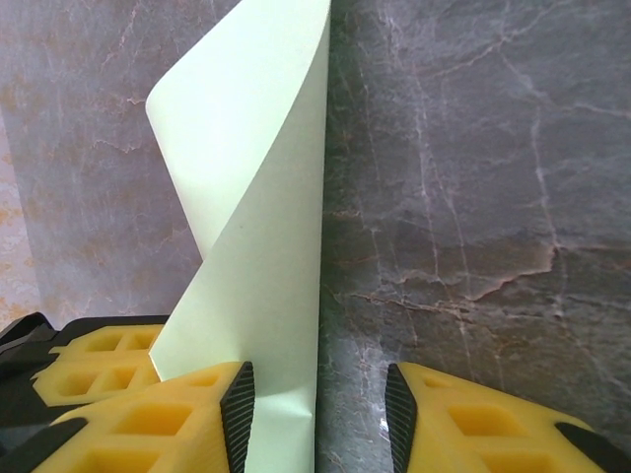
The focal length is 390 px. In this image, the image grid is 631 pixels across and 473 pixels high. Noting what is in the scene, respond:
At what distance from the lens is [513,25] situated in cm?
6.2

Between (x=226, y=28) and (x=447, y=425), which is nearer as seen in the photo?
(x=447, y=425)

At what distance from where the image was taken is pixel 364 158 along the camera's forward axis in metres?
0.088

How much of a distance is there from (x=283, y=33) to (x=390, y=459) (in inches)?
4.39

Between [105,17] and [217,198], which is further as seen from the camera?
[105,17]

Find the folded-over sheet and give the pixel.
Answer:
(258, 245)

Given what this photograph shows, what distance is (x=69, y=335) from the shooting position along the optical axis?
0.133m

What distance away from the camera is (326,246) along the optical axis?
102 millimetres

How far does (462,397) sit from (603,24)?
0.064m

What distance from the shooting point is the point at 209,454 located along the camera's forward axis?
0.063 meters

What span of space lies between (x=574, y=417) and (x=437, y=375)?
0.080ft

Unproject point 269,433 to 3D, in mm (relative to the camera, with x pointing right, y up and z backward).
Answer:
(-14, -56, -108)

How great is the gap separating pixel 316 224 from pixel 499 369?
0.161 feet

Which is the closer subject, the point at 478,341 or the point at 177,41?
the point at 478,341

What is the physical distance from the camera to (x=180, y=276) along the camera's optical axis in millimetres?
171

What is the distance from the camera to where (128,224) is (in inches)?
8.08

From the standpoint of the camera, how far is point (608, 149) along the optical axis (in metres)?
0.056

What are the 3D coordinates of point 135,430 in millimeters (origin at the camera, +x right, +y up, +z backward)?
(-33, -35, -67)
